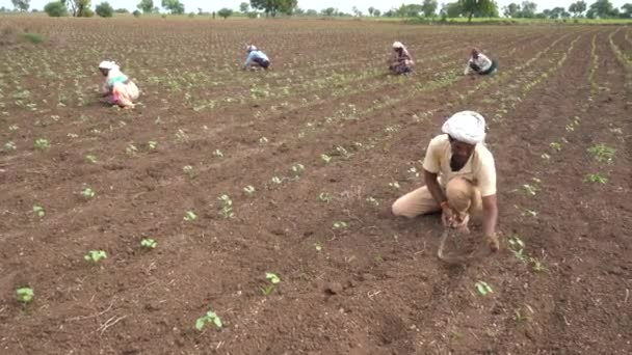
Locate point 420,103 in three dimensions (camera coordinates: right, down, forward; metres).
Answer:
(2.30, -1.63, 10.71)

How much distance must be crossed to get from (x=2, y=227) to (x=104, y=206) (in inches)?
37.5

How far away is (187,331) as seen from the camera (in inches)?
134

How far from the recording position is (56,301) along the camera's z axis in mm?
3713

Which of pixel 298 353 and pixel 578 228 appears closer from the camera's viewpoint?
pixel 298 353

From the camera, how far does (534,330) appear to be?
3.52 m

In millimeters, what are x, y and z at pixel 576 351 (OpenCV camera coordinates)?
(1778, 1189, 3326)

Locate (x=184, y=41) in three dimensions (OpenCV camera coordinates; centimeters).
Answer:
(-760, -790, 2817)

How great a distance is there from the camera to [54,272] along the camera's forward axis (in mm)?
4055

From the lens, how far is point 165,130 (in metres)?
8.24

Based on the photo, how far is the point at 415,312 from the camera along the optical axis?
367 centimetres

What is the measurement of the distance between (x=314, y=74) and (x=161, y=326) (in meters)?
12.5

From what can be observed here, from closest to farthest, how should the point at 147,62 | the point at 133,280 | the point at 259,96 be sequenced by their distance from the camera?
the point at 133,280 < the point at 259,96 < the point at 147,62

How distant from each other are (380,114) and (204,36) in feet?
83.0

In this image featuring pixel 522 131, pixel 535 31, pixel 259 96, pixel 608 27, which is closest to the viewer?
pixel 522 131

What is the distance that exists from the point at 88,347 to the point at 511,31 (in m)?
45.1

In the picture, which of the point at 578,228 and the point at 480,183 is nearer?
the point at 480,183

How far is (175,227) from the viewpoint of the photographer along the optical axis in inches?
192

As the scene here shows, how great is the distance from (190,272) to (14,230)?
2014 millimetres

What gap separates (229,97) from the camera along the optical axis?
11.0 meters

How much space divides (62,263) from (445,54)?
20246 mm

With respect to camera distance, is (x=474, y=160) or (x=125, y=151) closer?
(x=474, y=160)

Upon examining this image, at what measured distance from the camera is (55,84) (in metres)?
12.2
